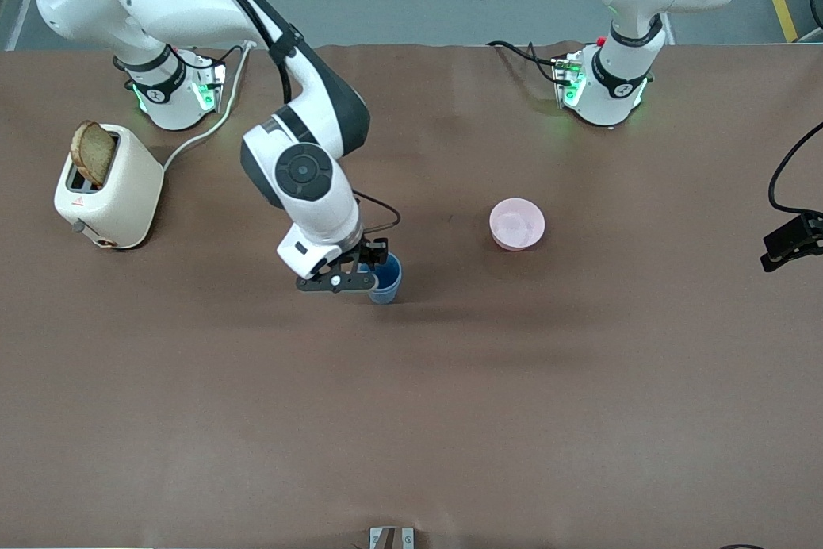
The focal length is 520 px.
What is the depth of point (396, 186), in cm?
123.5
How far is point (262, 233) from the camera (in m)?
1.20
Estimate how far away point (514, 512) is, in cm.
97.8
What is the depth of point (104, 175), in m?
1.06
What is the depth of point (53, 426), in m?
1.05
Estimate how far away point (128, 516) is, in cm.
98.9
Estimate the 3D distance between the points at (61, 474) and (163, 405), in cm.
22.3
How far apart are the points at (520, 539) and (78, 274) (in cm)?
107.9
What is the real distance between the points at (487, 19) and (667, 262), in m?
1.81
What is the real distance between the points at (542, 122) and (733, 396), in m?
0.74
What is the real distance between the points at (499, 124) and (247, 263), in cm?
69.8
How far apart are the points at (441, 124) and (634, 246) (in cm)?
53.5
